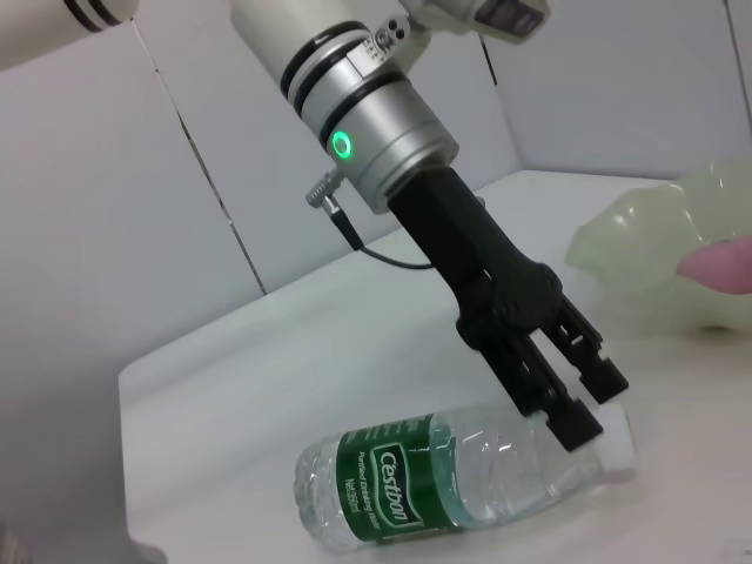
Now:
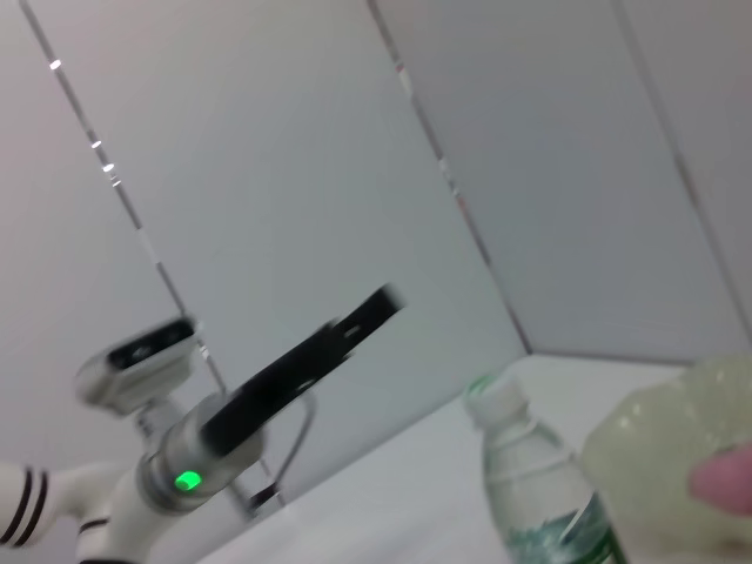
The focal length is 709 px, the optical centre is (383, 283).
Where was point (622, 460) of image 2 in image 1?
[611, 252]
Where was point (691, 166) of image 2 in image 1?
out of view
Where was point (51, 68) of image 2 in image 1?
out of view
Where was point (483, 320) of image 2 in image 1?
[479, 128]
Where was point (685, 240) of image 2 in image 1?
[709, 37]
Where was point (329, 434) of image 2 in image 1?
[313, 231]
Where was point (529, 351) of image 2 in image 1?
[523, 167]
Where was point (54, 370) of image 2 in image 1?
[29, 137]
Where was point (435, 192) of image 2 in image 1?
out of view
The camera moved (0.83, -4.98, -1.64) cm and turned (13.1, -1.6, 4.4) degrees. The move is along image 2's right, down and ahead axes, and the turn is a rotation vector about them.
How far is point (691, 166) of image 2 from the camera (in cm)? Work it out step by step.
Same point in image 1: out of view, so can't triangulate
Depth ≈ 62.4 cm
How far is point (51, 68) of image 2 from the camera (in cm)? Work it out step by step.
Same point in image 1: out of view, so can't triangulate
Depth ≈ 84.0 cm
